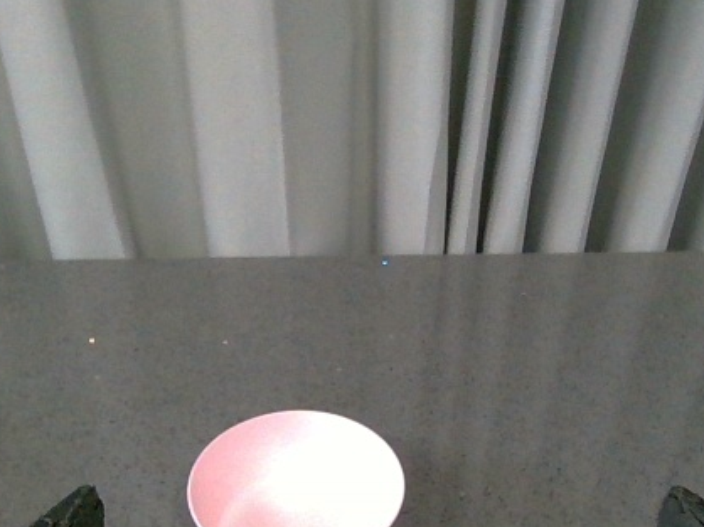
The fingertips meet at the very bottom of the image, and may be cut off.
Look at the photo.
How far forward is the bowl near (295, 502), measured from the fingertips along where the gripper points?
Roughly 24.8 cm.
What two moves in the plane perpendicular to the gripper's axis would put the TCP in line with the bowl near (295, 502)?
Left 2.8 cm, then down 22.6 cm.
